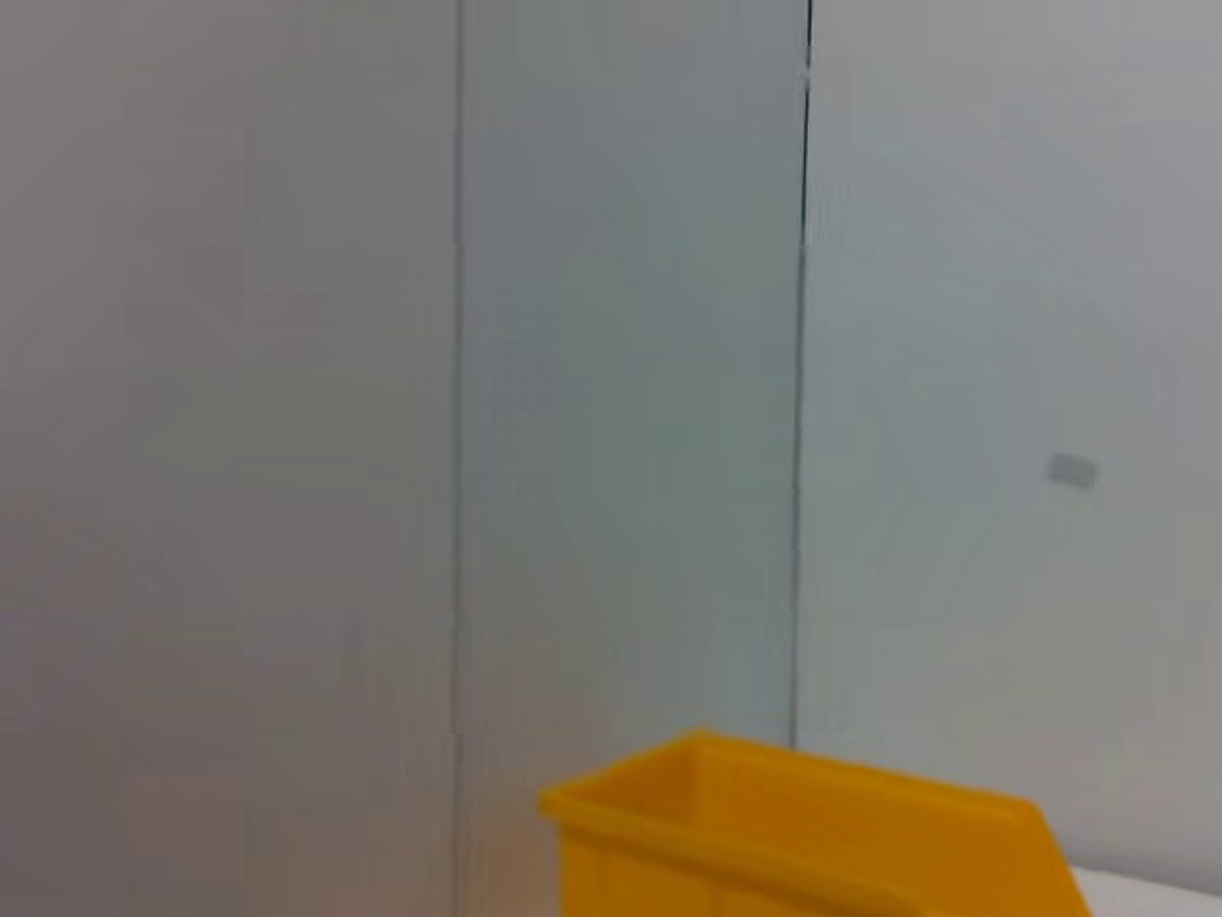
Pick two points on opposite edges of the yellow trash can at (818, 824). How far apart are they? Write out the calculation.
True size ≈ 22.2 cm
Edges: (558, 824), (1045, 824)
Apparent size = 1045 - 558 = 487 px
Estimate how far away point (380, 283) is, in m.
0.52
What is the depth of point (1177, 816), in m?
0.78
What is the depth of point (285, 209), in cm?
47.0
